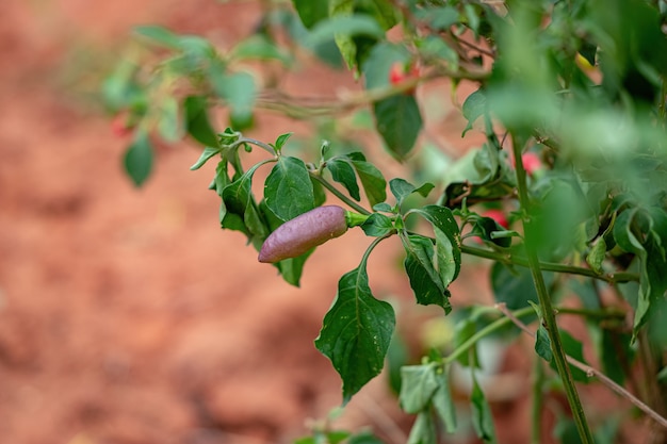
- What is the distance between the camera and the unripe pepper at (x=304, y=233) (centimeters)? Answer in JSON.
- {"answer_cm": 52.7}
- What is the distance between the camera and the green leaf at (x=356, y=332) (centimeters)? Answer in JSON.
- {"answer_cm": 56.7}
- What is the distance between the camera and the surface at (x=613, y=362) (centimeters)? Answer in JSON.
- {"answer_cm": 73.1}
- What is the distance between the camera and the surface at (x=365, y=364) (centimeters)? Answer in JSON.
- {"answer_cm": 57.1}
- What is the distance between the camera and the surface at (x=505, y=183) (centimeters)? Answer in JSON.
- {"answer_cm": 64.6}
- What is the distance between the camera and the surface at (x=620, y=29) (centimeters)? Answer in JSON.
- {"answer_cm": 43.1}
